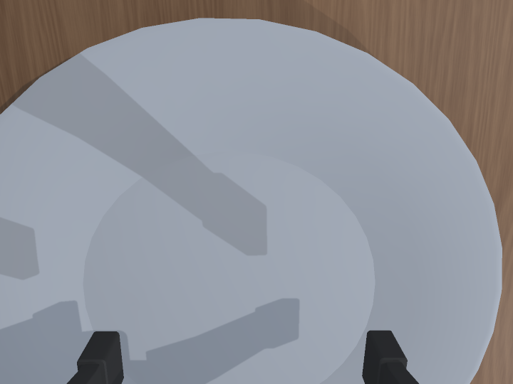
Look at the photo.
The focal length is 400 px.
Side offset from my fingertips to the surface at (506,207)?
Right: 12cm.
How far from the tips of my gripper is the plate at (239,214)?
About 6cm.
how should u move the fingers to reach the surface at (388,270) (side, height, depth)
Right: 7cm / up: 1cm / forward: 4cm.
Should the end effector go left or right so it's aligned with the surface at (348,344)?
Right.
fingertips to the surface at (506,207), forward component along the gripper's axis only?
About 5cm.
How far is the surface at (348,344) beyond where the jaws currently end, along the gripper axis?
About 4cm.
